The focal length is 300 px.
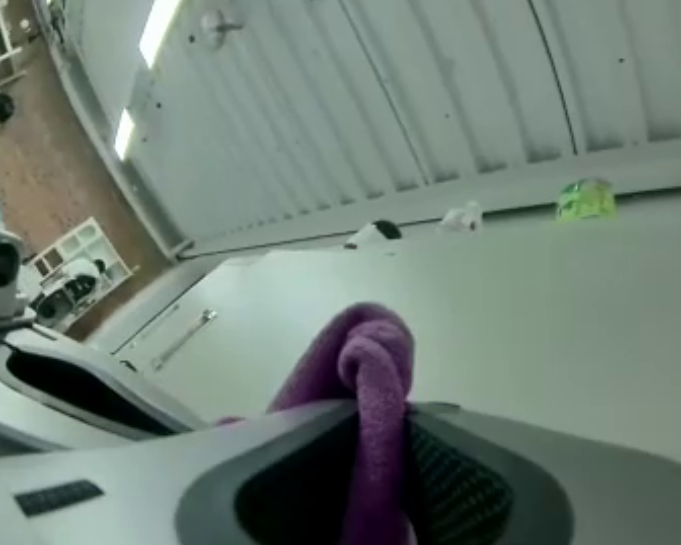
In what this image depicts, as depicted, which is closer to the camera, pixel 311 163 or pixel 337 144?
pixel 337 144

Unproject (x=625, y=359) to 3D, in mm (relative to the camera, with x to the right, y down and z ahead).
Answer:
(133, 45, 107)

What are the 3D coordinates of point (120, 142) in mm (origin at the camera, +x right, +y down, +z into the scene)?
(-2403, -1329, 2821)

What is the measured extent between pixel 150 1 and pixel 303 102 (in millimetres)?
1566

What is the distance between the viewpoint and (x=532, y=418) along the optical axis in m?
0.115

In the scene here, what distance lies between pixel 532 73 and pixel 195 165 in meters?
2.944

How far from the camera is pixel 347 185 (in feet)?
6.030

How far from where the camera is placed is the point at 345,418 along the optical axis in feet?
0.305

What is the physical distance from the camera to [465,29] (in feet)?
2.968

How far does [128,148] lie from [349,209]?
2835mm

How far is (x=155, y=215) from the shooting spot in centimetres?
411.9

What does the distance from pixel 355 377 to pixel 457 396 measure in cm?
6.8

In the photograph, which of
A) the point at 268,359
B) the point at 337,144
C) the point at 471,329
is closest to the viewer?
the point at 471,329

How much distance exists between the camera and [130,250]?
4.039 metres

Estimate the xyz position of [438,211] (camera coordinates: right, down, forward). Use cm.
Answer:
(44.1, -27.3, 131.0)

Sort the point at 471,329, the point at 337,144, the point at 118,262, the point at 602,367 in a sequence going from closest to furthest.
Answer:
the point at 602,367 → the point at 471,329 → the point at 337,144 → the point at 118,262

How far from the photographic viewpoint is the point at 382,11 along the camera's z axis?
1.035 m

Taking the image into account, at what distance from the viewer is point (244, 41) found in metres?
1.546

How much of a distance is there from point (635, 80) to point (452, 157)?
2.705 ft

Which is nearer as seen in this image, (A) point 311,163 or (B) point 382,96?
(B) point 382,96

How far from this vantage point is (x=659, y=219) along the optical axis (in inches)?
5.94

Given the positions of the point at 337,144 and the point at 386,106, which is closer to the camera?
the point at 386,106

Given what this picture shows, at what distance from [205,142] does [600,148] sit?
2.809 meters
